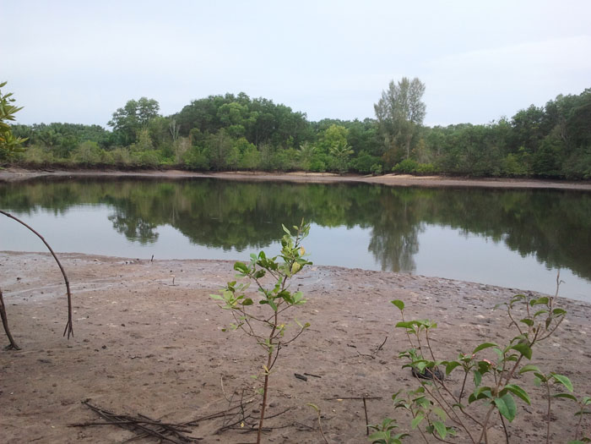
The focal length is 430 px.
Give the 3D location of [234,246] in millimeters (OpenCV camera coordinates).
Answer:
(-1789, 715, 12516)

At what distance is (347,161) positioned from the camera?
221ft

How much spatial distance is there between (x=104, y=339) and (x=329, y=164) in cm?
6636

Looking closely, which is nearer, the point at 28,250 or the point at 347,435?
the point at 347,435

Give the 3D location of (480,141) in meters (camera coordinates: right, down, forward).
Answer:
(22.99, -9.95, 53.12)

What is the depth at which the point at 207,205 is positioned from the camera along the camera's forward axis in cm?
2345

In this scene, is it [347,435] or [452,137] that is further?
[452,137]

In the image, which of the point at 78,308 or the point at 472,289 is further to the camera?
the point at 472,289

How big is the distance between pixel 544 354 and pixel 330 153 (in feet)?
224

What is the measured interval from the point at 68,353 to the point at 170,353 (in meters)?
0.92

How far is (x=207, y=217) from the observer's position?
738 inches

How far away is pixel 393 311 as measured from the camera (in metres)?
6.12

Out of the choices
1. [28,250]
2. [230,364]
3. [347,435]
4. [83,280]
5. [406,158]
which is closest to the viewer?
[347,435]

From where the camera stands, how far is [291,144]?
77062mm

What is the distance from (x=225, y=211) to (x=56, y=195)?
13.0 meters

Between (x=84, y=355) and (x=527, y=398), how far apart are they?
388 centimetres

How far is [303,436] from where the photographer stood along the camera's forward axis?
2.89 meters

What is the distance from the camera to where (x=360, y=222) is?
18734 millimetres

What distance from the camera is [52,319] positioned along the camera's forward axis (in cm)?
516

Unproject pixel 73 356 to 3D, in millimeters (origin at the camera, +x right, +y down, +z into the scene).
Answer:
(-2064, 1246, 3975)

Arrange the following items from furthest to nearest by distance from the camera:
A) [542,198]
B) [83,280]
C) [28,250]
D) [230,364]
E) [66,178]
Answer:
[66,178] > [542,198] > [28,250] > [83,280] > [230,364]

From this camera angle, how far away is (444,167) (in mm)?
55500

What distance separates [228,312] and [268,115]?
75716mm
